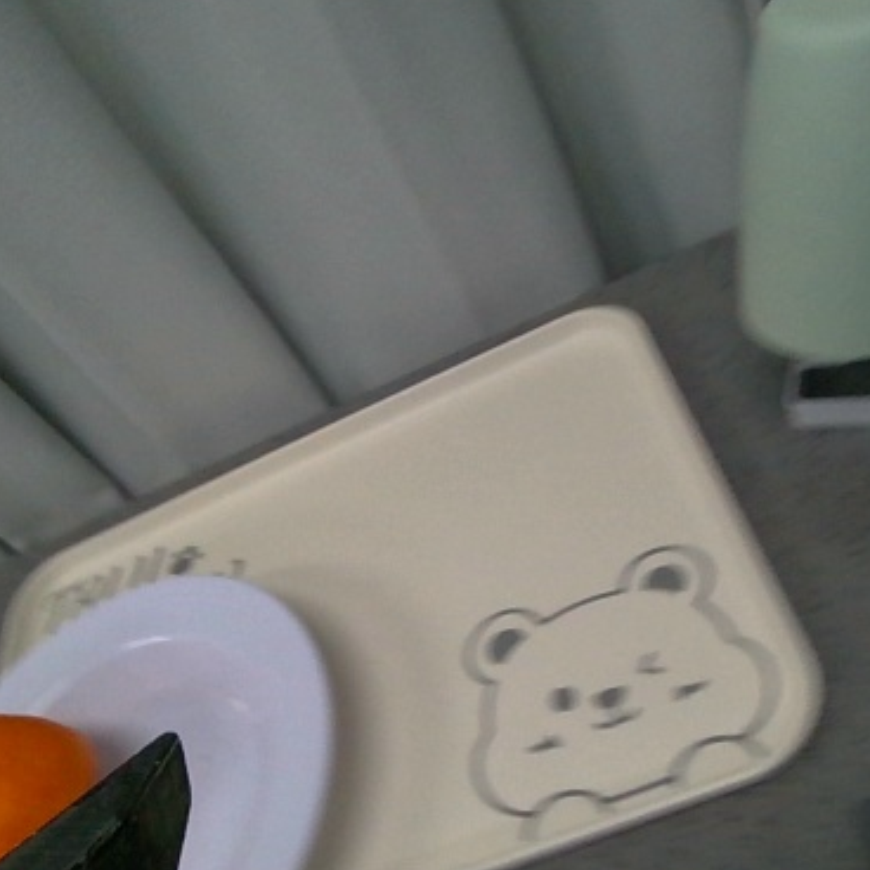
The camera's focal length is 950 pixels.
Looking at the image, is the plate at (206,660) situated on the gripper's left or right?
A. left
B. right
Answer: A.
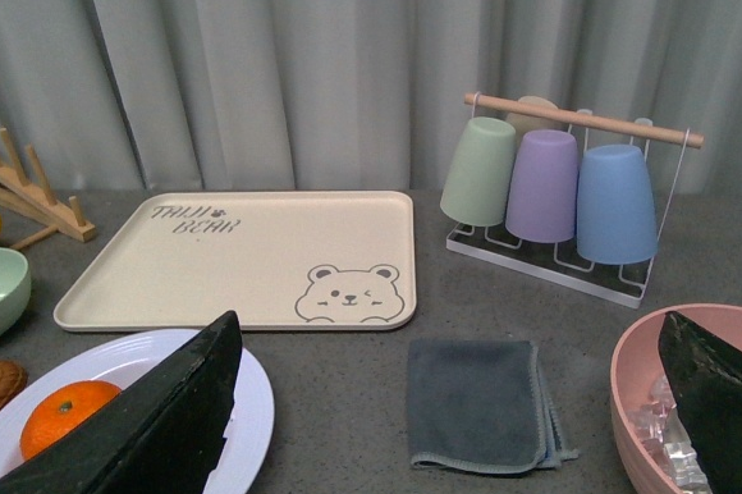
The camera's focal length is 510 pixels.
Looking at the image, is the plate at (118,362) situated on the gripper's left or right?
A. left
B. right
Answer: A.
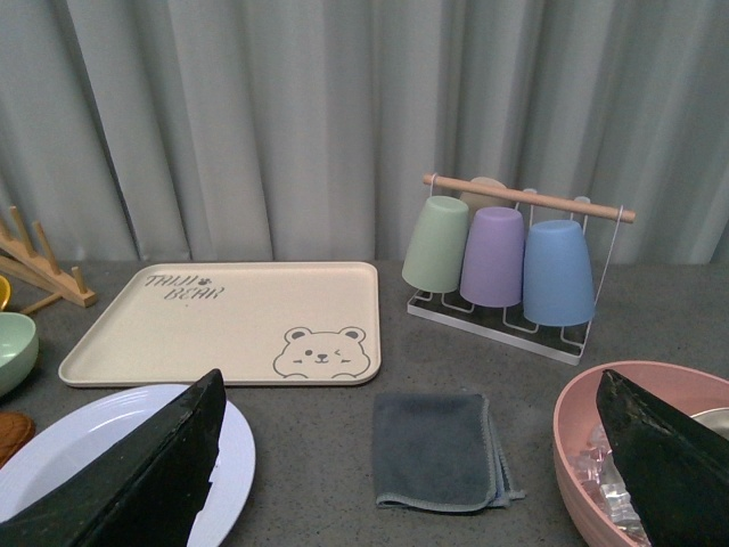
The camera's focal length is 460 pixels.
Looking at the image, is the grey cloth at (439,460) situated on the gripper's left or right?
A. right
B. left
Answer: A.
